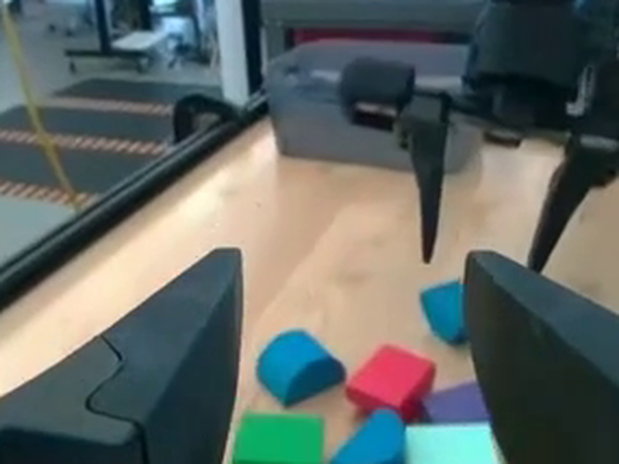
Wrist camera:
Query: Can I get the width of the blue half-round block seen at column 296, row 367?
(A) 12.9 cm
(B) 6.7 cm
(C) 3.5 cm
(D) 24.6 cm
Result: C
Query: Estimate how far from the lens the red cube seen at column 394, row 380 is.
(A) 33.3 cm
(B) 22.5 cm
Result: A
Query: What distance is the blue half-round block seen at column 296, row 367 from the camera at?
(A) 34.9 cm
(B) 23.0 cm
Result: A
